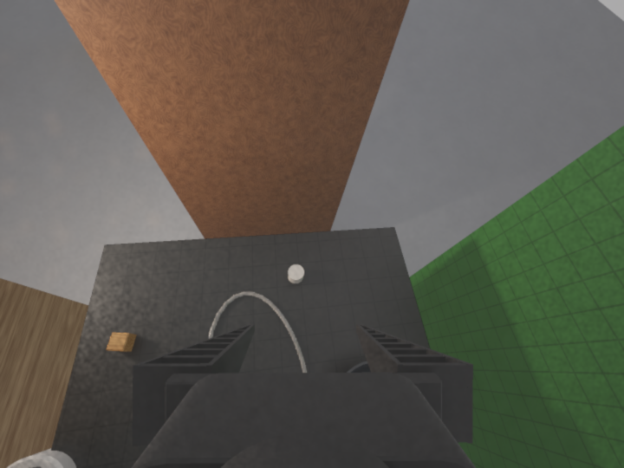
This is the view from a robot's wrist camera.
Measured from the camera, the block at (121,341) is 13.9 inches away.
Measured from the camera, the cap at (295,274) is 16.5 inches away.
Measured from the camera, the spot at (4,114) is 64.1 inches away.
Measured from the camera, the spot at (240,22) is 16.8 inches away.
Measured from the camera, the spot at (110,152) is 62.0 inches away.
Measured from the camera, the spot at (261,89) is 20.9 inches away.
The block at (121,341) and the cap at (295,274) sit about 10.1 inches from each other.
